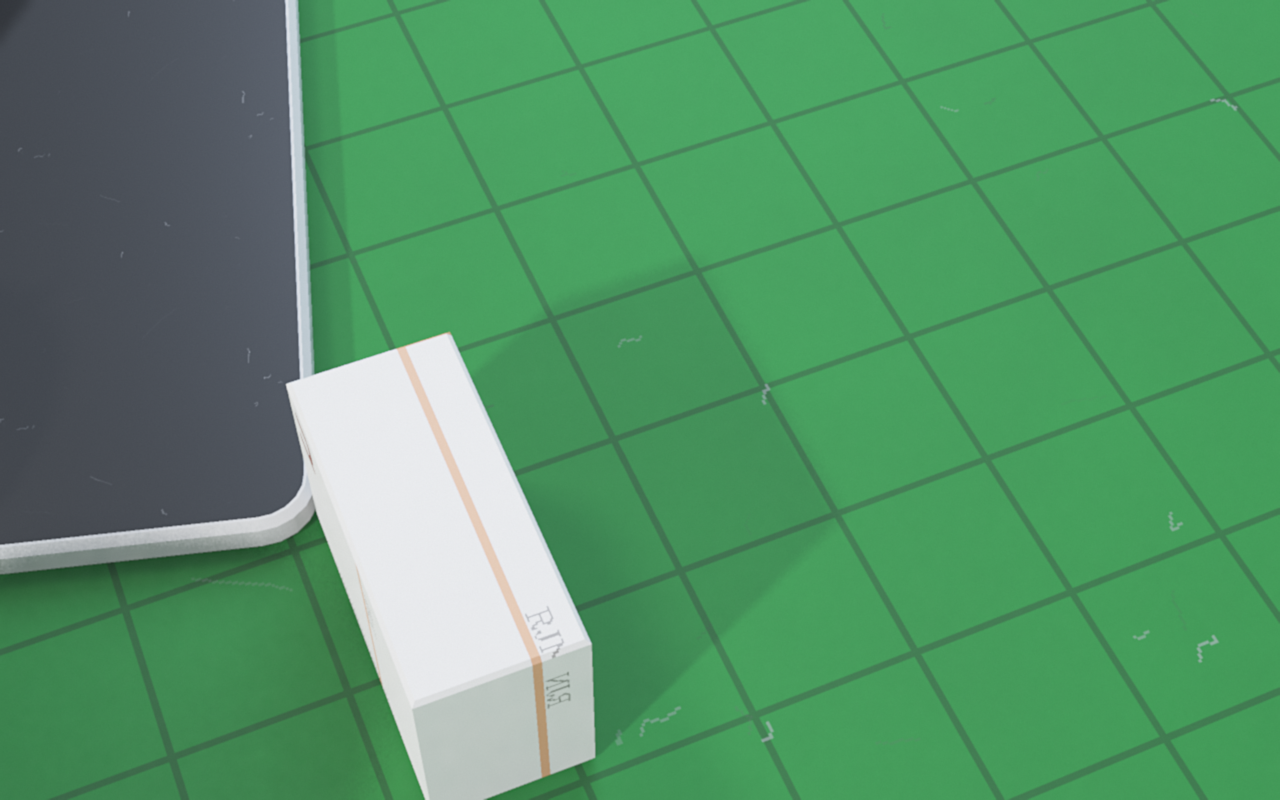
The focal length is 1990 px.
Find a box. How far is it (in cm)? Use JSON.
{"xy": [446, 572], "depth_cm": 31.8}
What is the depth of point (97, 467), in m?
0.37
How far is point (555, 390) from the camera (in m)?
0.39
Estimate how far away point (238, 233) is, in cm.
40.3
